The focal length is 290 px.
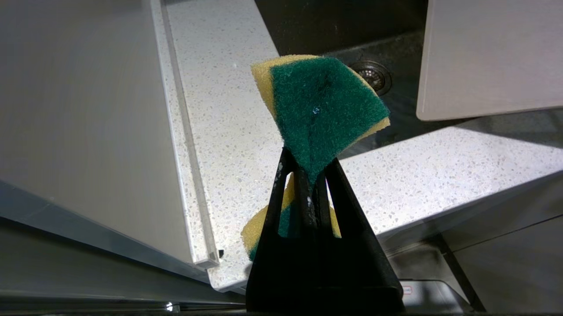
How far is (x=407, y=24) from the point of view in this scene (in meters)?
0.743

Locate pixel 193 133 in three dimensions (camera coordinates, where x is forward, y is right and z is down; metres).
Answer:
(0.382, -0.118, -0.038)

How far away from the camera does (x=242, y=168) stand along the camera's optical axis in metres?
0.353

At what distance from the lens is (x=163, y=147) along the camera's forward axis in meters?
0.330

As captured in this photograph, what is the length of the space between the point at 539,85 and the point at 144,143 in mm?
401

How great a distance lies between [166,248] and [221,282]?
75 mm

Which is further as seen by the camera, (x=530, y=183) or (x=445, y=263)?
(x=445, y=263)

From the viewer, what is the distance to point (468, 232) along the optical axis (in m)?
0.824

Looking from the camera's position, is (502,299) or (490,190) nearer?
(490,190)

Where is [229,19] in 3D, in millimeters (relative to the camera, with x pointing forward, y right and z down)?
(493, -90, -248)

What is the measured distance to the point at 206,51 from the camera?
0.455 meters

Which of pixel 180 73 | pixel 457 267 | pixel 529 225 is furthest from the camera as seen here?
pixel 457 267

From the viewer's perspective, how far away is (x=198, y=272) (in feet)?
0.993

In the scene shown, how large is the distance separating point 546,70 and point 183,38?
1.574ft

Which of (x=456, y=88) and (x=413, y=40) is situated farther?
(x=413, y=40)

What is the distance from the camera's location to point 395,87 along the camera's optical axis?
2.289 ft

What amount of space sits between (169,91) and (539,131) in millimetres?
494

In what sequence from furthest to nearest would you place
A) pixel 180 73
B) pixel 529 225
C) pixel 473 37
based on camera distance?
pixel 529 225
pixel 180 73
pixel 473 37

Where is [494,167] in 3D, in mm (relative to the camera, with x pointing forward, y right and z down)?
(339, 255, 7)

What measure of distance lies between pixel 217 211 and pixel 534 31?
38.5cm

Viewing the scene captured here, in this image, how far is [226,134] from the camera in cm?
37.7

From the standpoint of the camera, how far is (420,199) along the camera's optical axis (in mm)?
325

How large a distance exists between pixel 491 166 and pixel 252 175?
28.8 centimetres
